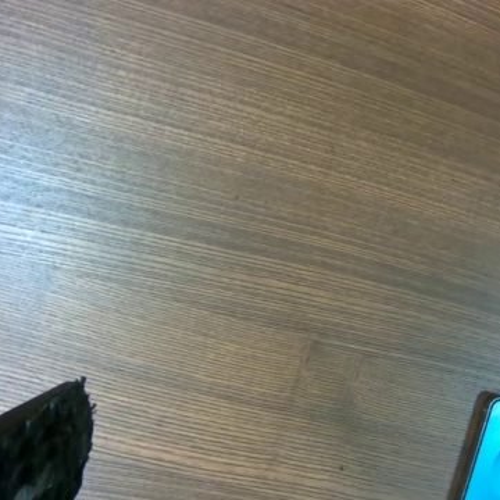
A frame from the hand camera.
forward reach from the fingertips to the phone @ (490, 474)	5.6 inches
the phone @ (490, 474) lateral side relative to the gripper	Right
